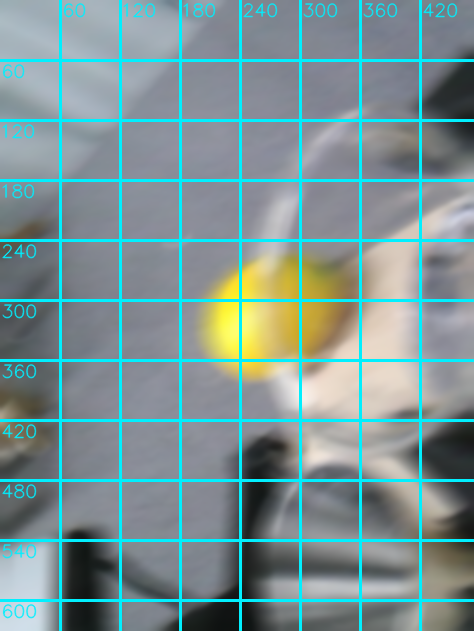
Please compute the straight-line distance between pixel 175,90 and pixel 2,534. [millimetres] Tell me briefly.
Straight line: 487mm.

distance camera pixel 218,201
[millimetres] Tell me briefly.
Roughly 548mm from the viewpoint.

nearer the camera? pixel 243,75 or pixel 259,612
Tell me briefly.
Going with pixel 259,612.

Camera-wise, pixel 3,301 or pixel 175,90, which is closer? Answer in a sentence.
Pixel 175,90 is closest.

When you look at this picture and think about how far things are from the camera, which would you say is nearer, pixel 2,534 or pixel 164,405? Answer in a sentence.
Pixel 164,405 is in front.

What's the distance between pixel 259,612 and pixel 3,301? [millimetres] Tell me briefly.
Close to 736mm.

